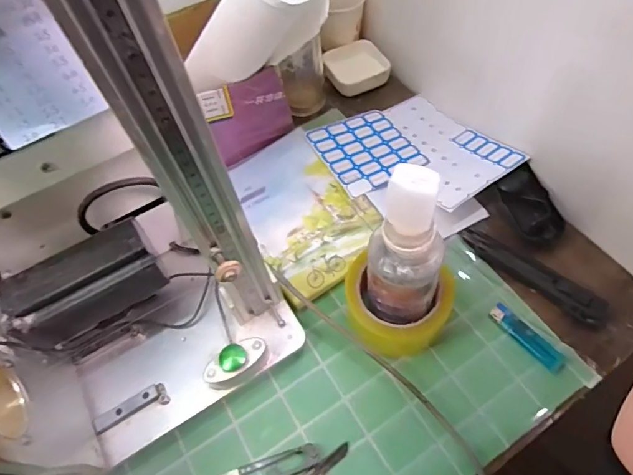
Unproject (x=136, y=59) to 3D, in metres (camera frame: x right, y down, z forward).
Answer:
(-0.079, -0.078, 0.200)

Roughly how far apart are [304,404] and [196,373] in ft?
0.345

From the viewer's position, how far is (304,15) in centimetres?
44.9

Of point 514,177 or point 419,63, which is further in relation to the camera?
point 419,63

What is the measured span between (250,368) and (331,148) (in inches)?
11.33

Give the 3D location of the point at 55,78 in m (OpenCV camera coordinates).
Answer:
(-0.149, -0.091, 0.263)

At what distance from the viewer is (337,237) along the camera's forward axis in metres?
0.491

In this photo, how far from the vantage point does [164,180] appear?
26.0 centimetres

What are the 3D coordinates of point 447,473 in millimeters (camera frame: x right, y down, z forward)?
(111, 199, 369)

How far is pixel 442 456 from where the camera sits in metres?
0.375

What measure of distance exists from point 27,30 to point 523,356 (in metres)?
0.448

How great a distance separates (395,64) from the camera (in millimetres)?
640

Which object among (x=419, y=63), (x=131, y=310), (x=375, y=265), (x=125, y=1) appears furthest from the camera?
(x=419, y=63)

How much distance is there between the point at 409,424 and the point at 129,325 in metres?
0.287

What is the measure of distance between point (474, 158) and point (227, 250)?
33.8 centimetres

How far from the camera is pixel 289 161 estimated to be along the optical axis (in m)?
0.552

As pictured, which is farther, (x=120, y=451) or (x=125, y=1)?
(x=120, y=451)

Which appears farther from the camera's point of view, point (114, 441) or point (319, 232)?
point (319, 232)

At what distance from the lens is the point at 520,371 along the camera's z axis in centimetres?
40.6

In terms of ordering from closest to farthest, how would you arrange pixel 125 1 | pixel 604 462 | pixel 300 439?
pixel 125 1, pixel 604 462, pixel 300 439

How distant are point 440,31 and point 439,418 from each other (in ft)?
1.462

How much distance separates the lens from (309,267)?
1.557 feet

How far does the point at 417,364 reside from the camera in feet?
1.380
